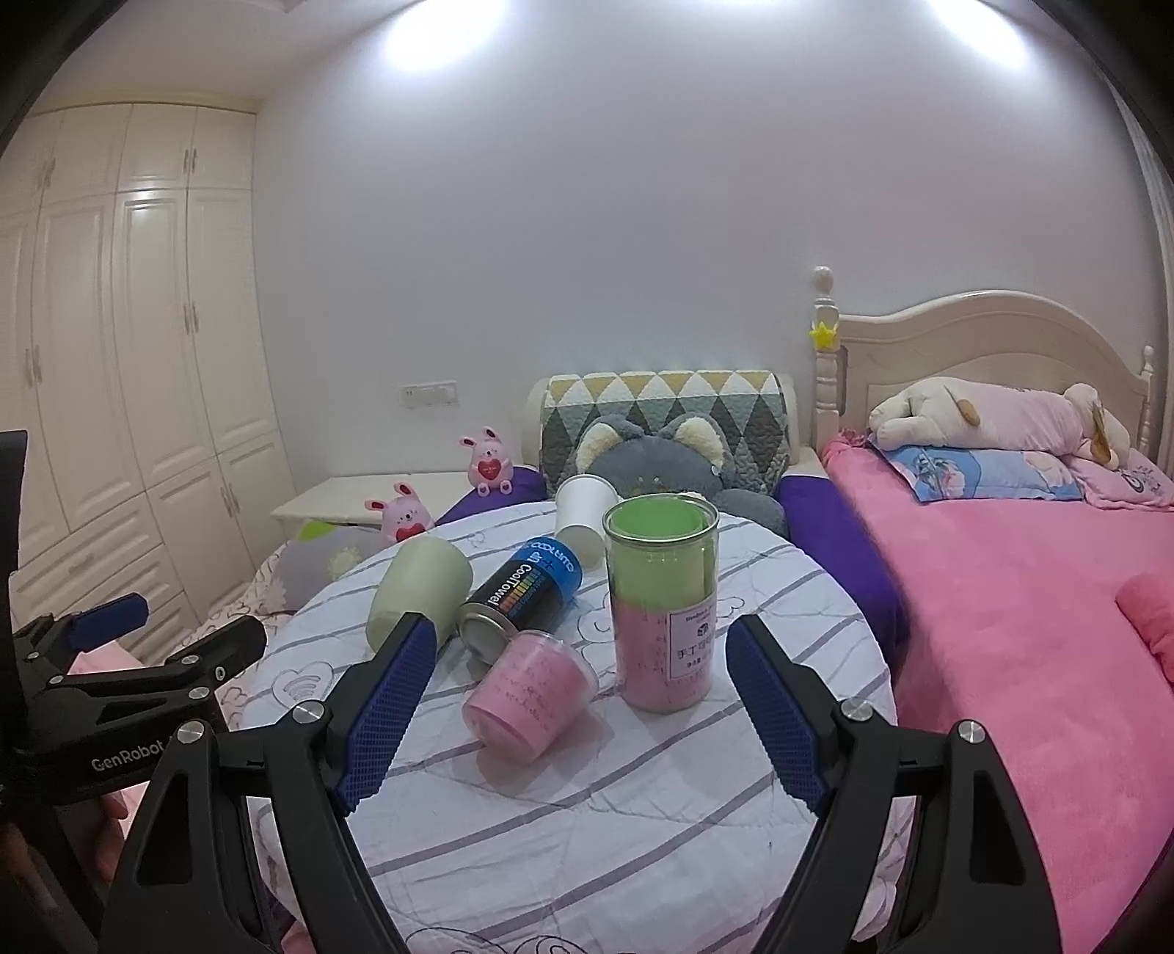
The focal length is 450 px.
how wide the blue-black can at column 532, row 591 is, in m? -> It measures about 0.063 meters.
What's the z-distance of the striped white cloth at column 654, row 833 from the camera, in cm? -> Close to 18.9 centimeters.
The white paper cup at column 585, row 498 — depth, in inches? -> The white paper cup at column 585, row 498 sits about 19.0 inches away.
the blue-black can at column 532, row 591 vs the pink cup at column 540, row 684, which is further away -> The farther one is the blue-black can.
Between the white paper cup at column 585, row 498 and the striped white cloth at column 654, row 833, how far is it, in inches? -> It comes to 13.5 inches.
